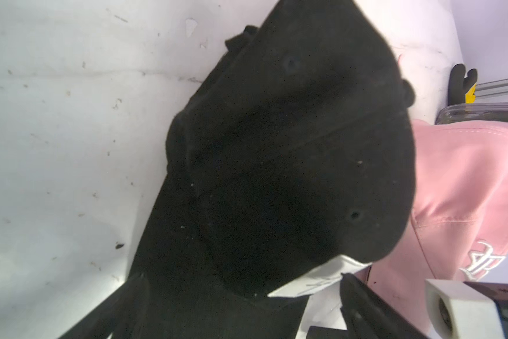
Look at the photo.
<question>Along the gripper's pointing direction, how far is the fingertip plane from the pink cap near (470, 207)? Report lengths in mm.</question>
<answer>87 mm</answer>
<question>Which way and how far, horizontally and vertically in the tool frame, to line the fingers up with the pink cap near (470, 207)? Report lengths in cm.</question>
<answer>Right by 21 cm; down by 2 cm</answer>
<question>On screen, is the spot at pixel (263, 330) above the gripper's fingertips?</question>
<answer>No</answer>
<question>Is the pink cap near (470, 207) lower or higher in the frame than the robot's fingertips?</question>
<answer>Higher</answer>
